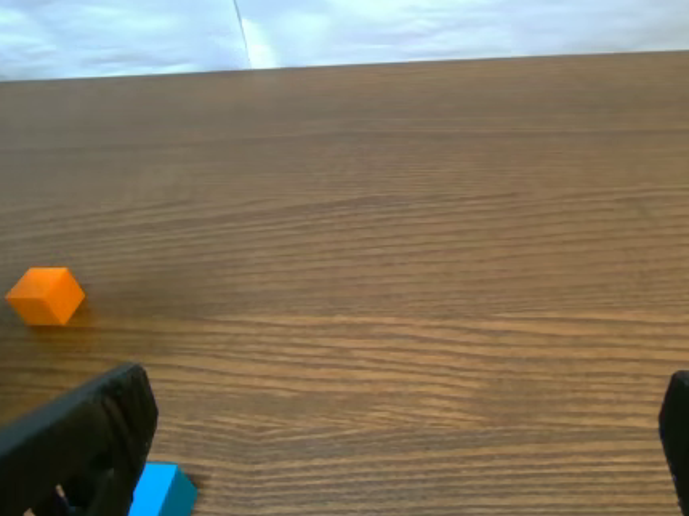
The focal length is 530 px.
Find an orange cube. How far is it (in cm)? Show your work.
Pixel: (47, 295)
Edge pixels: (26, 271), (68, 321)
Apparent span = sqrt((68 - 26)^2 + (321 - 271)^2) = 65 px
True span: about 4.2 cm
Depth = focal length * true span / apparent span = 530 * 4.2 / 65 = 34.2 cm
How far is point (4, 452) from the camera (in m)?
0.068
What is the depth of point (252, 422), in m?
0.269
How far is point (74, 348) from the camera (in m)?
0.316
